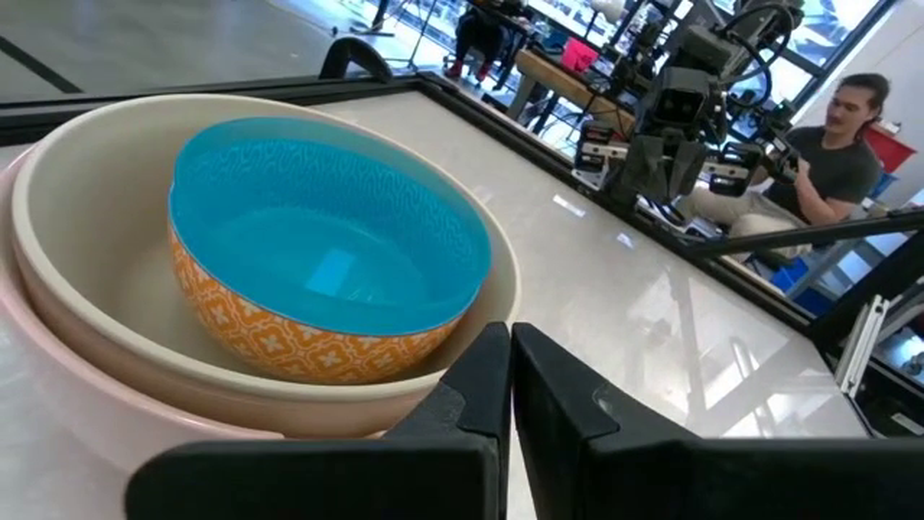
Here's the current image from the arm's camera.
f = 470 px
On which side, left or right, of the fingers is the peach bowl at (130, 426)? left
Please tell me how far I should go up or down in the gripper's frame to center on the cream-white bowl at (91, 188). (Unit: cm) up: 2.4
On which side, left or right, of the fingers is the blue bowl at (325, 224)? left
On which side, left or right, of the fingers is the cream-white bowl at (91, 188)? left
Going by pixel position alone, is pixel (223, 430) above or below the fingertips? below
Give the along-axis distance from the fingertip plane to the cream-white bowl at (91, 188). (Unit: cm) 7.1
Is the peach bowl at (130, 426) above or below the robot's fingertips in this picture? below
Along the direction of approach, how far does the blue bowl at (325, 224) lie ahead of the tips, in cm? 13.3
